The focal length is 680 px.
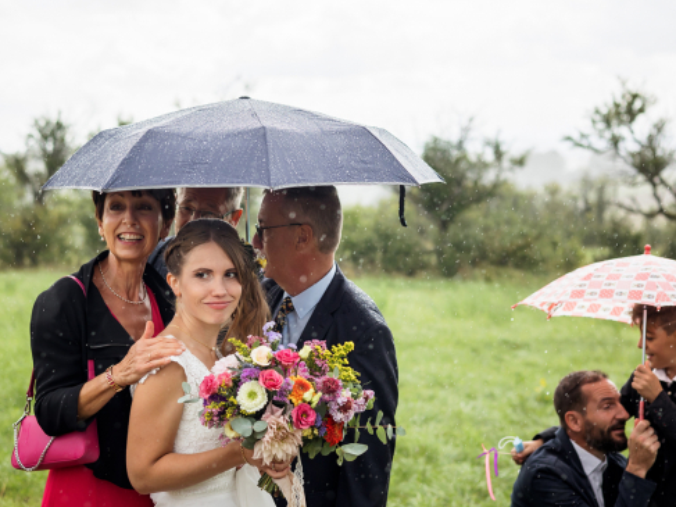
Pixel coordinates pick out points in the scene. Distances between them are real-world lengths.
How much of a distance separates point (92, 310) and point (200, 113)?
0.92 m

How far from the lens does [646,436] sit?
11.2 ft

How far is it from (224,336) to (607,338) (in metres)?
11.8

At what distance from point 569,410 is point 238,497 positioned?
1.92 meters

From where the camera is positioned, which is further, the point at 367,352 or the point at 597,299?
the point at 597,299

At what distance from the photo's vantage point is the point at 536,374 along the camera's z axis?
1056cm

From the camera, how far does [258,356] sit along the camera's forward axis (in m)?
2.20

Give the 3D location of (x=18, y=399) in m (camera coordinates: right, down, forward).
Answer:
(-4.27, 1.95, 8.86)

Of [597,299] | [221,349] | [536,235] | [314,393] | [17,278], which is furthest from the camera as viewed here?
[536,235]

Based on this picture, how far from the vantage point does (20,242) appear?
22359 mm

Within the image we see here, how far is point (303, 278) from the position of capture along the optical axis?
3056 mm

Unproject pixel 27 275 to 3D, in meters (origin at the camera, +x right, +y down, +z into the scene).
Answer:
(-9.42, 0.67, 20.03)

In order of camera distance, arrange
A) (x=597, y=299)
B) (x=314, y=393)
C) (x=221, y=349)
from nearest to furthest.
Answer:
(x=314, y=393) < (x=221, y=349) < (x=597, y=299)

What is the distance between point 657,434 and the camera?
3520 millimetres

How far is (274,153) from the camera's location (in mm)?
2365

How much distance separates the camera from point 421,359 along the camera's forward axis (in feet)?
37.3

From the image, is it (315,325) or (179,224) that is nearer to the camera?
(315,325)

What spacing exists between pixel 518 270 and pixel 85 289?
21.0 m

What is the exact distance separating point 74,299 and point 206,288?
586 mm

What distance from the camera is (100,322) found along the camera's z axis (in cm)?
268

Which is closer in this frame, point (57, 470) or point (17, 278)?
point (57, 470)

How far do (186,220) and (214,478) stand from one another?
1.68m

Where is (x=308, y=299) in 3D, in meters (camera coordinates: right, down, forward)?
(-0.13, 0.21, 3.03)
